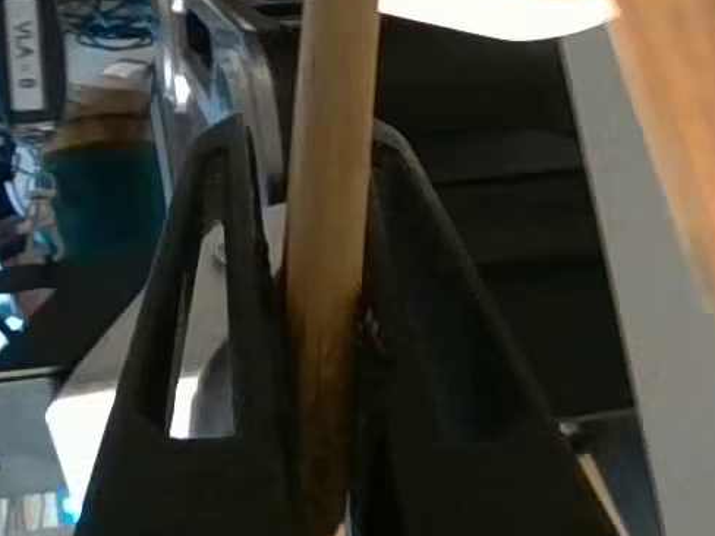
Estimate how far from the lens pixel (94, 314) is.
12.6 inches
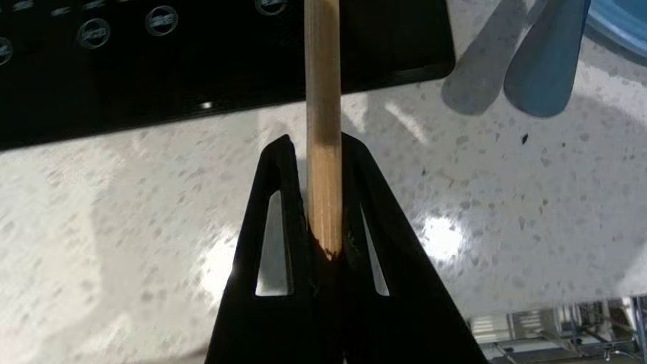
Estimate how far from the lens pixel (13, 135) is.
7.7 inches
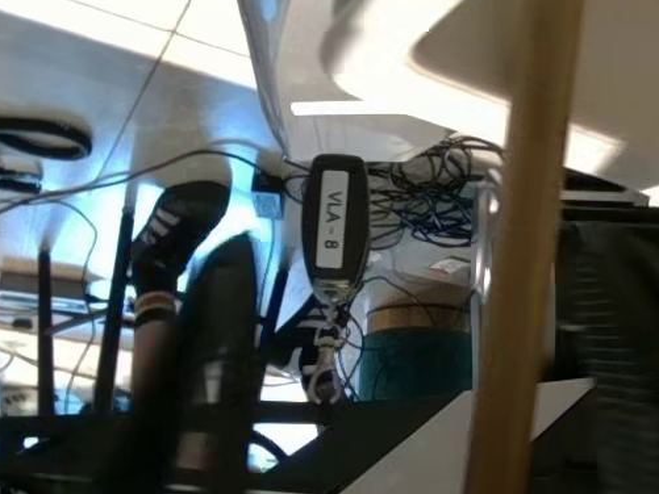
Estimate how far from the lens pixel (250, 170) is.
46.9 inches
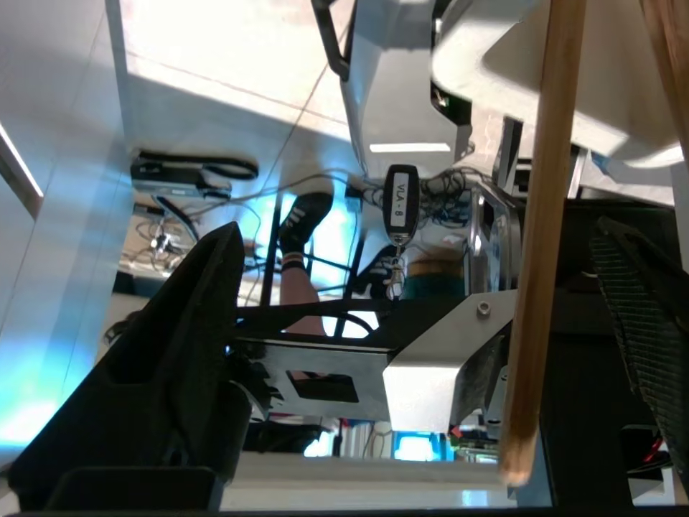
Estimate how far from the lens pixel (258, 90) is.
35.5 inches
